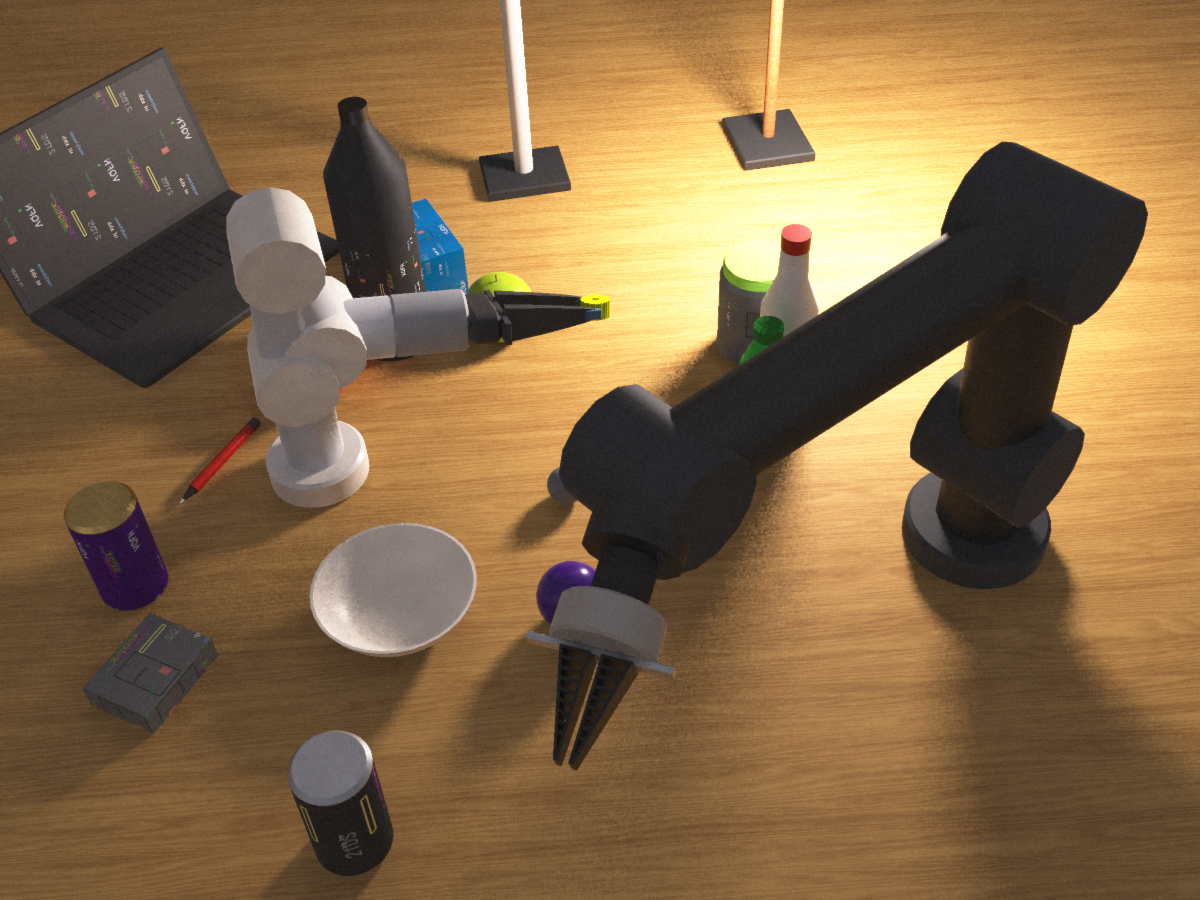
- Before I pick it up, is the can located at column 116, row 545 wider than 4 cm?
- Yes
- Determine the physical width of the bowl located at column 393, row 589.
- Probably around 15 cm.
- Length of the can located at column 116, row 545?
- 13 cm, roughly.
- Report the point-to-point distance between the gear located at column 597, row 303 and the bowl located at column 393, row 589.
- Best guess: 35 cm.
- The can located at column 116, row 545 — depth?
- That's 122 cm.
